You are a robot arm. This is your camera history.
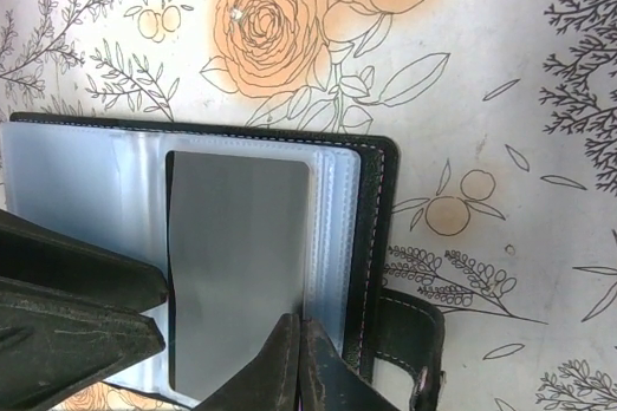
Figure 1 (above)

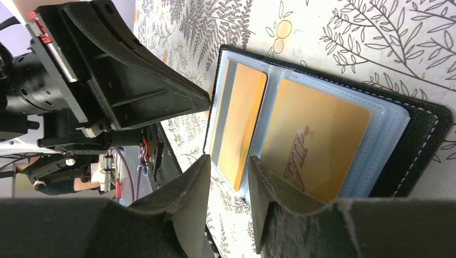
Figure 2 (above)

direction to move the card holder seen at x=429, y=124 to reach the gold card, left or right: left
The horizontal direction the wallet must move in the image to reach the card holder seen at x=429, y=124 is right.
